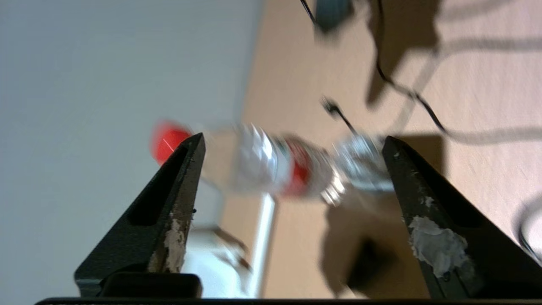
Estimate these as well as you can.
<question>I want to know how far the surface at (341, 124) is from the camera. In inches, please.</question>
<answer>14.0 inches.</answer>
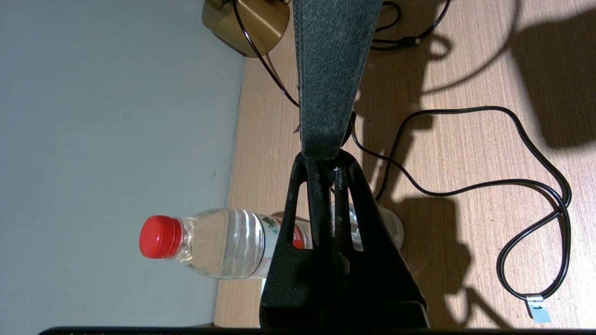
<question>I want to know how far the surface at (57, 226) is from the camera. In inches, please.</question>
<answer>14.3 inches.</answer>
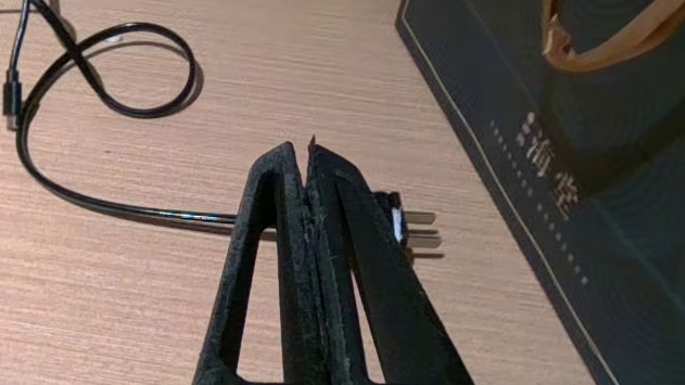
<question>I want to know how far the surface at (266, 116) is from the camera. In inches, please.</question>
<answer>13.9 inches.</answer>
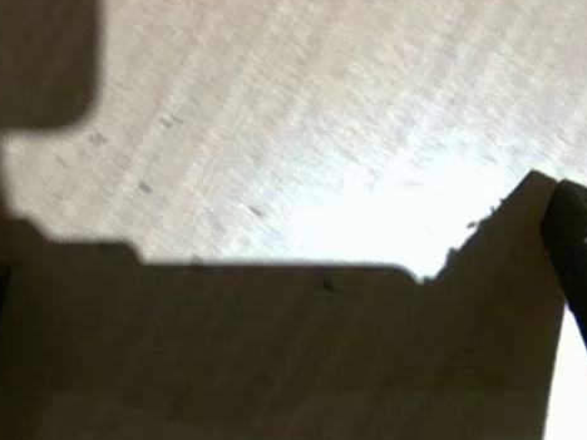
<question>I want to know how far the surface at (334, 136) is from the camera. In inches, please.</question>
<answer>5.1 inches.</answer>
